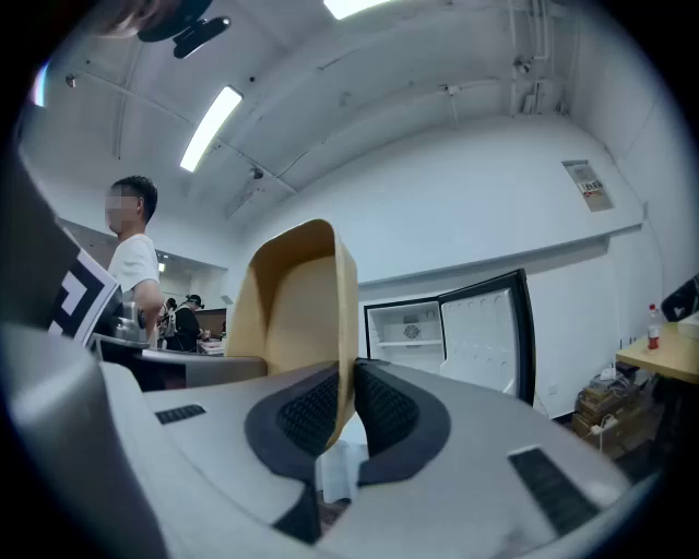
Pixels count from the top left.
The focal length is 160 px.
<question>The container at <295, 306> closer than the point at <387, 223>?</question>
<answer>yes</answer>
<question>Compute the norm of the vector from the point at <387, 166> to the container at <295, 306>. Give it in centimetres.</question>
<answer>approximately 200.6 centimetres</answer>
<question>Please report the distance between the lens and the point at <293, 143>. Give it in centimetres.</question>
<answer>approximately 164.3 centimetres</answer>
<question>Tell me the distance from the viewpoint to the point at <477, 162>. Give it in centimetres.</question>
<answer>approximately 111.7 centimetres</answer>
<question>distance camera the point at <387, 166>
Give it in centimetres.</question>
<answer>approximately 162.8 centimetres</answer>
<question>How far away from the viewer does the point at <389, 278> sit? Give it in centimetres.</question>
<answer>approximately 138.5 centimetres</answer>
